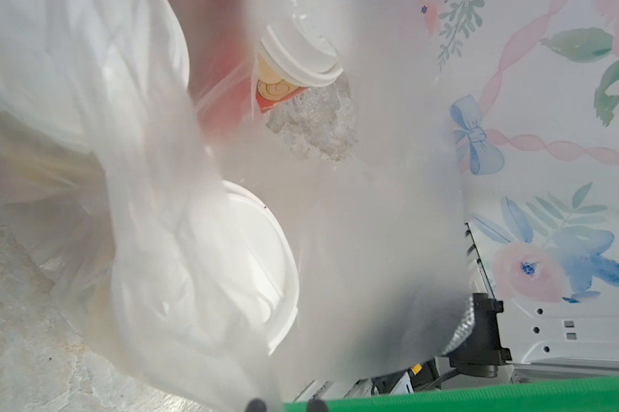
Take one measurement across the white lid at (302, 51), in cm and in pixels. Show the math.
Physical size: about 3.5 cm
Edge pixels: (279, 73), (321, 34)
Apparent size = sqrt((321 - 279)^2 + (73 - 34)^2) = 57 px
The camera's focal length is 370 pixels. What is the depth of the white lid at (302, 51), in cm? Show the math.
Depth = focal length * physical size / apparent size = 370 * 3.5 / 57 = 22.7 cm
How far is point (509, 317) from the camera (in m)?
0.408
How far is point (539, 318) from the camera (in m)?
0.388
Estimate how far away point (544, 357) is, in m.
0.375
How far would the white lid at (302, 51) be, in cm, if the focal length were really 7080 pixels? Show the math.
Depth = focal length * physical size / apparent size = 7080 * 3.5 / 57 = 434.7 cm
